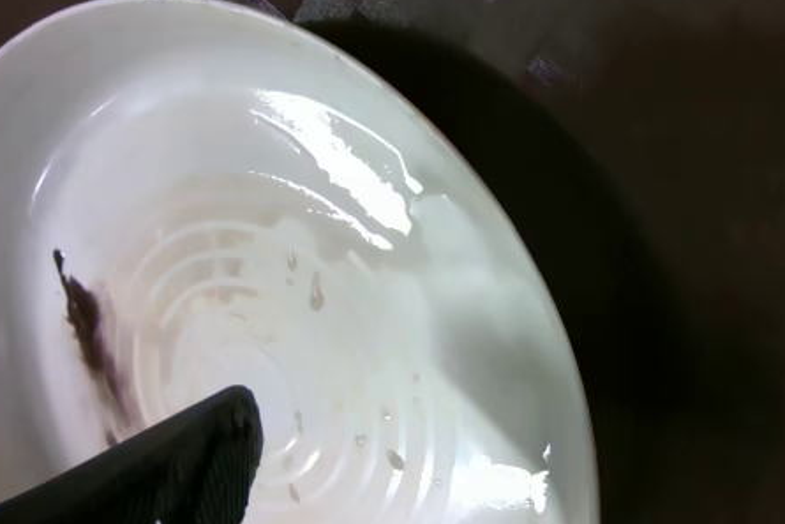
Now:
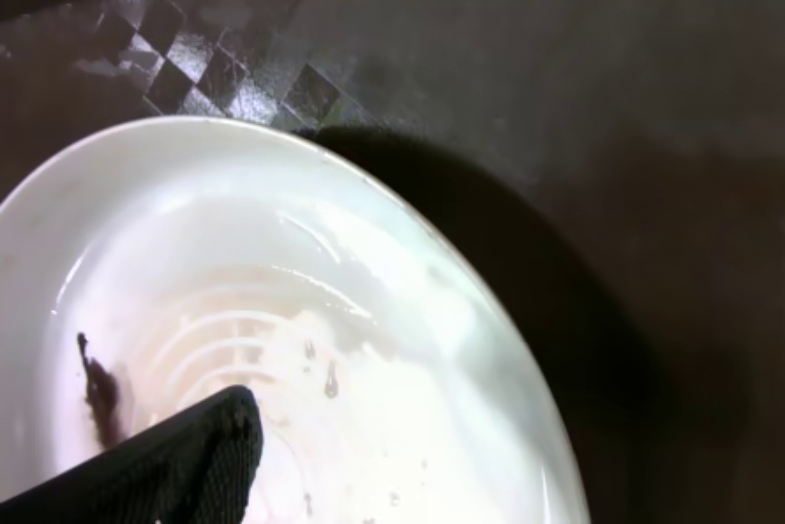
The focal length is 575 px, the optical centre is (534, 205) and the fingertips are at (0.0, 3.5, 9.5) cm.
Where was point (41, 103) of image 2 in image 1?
out of view
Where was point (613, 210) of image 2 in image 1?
[618, 95]
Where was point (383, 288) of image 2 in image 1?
[368, 192]
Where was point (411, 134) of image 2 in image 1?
[394, 18]
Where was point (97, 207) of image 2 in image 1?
[59, 109]
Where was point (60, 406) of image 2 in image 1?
[42, 327]
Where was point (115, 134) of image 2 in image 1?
[64, 19]
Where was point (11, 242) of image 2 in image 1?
out of view
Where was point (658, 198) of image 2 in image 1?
[670, 79]
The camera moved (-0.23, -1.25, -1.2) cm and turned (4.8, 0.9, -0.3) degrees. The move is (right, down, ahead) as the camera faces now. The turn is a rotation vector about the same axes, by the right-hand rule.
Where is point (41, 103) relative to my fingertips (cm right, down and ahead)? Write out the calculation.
Match in image 1: out of view, so can't triangulate
Depth ≈ 16.5 cm
Right of the camera ≈ -14.4 cm
Down from the camera ≈ -3.0 cm
Offset = (right, down, depth) - fingertips = (-14.4, -3.0, 16.5) - (0.0, 3.5, 9.5) = (-14.4, -6.5, 7.0) cm
Between the fingers? no
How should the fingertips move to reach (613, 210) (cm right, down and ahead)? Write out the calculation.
Match in image 1: (618, 95)
Lens distortion: small
Corrected for the turn = (618, 95) rotated by (-4.8, -0.9, 0.3) degrees = (608, 145)
Shift in y = 145 - 210 = -65 px
Pixels from centre = 145 - 205 = -60 px
Depth = (focal length * move down - pixels from centre * move ahead) / shift = (575 * (-1.25) - (-60) * (-1.2)) / (-65) = (-718.75 - 72) / (-65) = -790.75 / (-65) = 12.2 cm
Right of the camera = (x - centre x) * depth / focal length = (613 - 534) * 12.2 / 575 = 1.7 cm
Down from the camera = (y - centre y) * depth / focal length = (210 - 205) * 12.2 / 575 = 0.1 cm
Offset = (right, down, depth) - fingertips = (1.7, 0.1, 12.2) - (0.0, 3.5, 9.5) = (1.7, -3.4, 2.7) cm
Between the fingers? no
